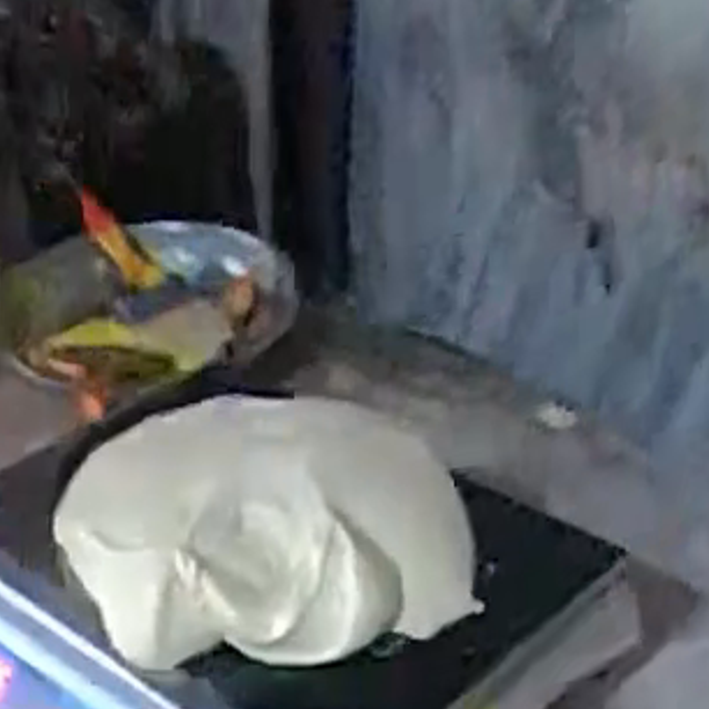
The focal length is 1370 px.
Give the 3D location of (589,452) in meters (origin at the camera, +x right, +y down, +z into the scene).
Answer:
(0.174, 0.074, 1.033)

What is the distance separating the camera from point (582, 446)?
1030mm

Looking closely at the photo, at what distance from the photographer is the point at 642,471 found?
1052 mm

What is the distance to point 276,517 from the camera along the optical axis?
0.66 metres

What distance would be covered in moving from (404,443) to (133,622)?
17.0cm

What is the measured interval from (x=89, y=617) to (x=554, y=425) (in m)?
0.45

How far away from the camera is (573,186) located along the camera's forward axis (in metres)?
1.76

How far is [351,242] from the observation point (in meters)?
2.03

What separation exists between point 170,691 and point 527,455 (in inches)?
17.07

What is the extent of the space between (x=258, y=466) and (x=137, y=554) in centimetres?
7.5

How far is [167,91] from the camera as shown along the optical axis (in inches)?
82.03

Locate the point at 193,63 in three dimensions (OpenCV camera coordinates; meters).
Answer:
(-0.215, -0.382, 1.858)

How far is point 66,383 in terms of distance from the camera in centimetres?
100.7

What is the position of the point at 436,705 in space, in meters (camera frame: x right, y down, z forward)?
(0.038, 0.162, 0.626)

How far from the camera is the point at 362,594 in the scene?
65.9 cm

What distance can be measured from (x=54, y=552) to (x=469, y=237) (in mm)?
1176

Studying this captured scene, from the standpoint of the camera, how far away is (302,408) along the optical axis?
2.423ft
